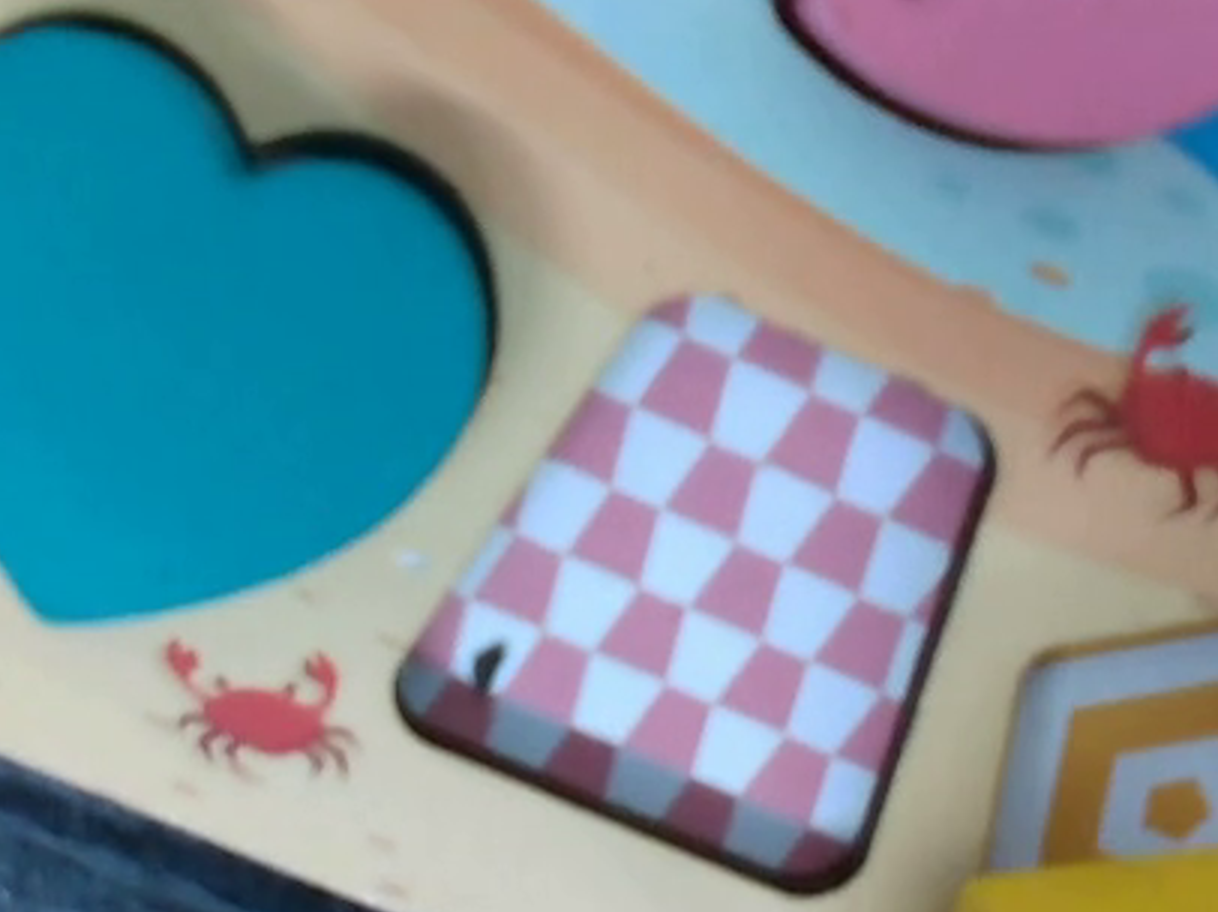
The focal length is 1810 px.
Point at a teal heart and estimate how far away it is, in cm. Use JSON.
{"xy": [154, 310], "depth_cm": 10.2}
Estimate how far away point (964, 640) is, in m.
0.113
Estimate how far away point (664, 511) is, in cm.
11.2
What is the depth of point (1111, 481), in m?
0.107
